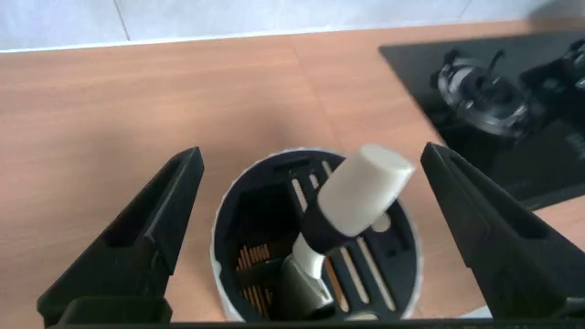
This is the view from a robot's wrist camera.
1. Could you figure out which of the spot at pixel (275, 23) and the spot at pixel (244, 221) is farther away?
the spot at pixel (275, 23)
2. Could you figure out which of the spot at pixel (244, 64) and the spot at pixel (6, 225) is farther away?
the spot at pixel (244, 64)
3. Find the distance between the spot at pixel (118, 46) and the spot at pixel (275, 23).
0.30 meters
